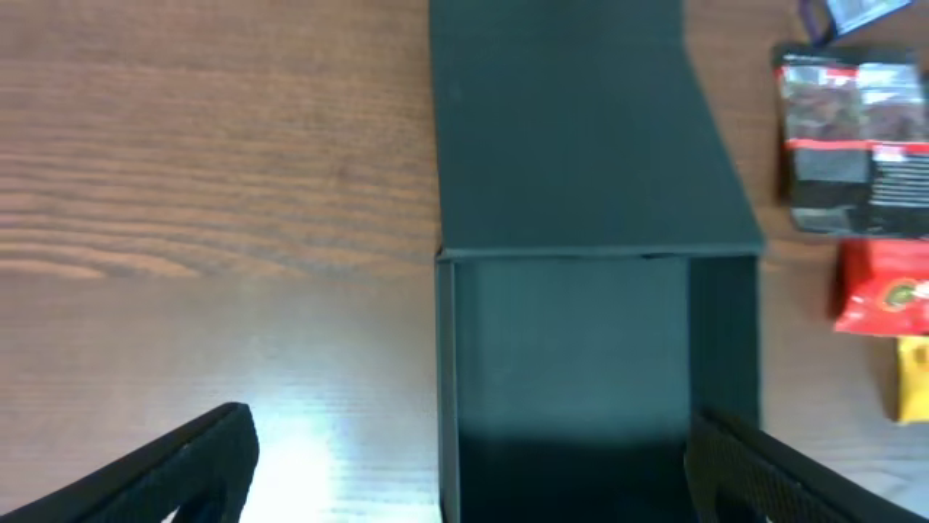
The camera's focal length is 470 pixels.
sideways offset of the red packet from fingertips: Right by 0.320 metres
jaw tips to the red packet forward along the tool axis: 0.233 metres
